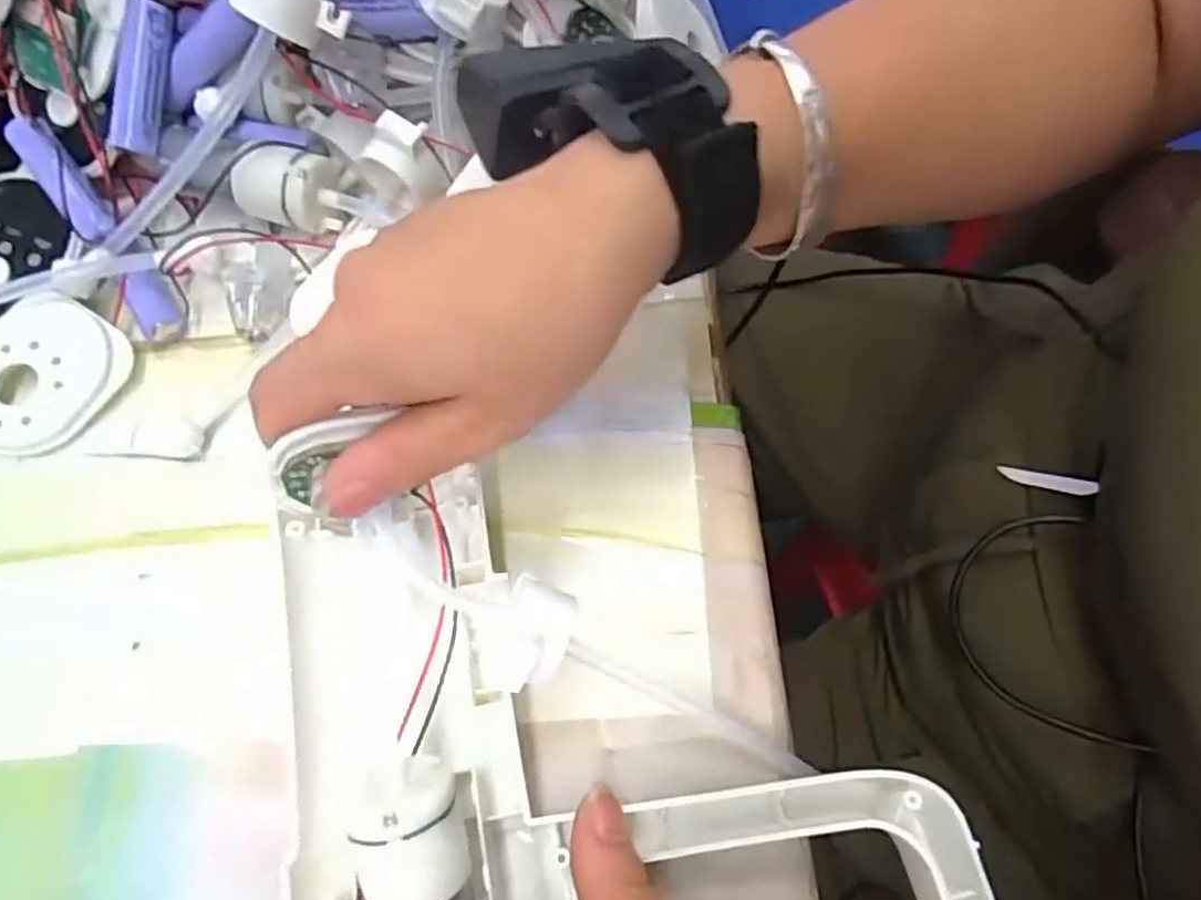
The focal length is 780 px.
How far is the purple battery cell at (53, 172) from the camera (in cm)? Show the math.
Endpoints: (13, 116), (106, 238)
True size ≈ 5.5 cm
Size in pixels = √((106 − 13)² + (238 − 116)²) = 153 px
Distance from the camera = focal length × true size ÷ size in pixels = 780 × 5.5 ÷ 153 = 28.0 cm
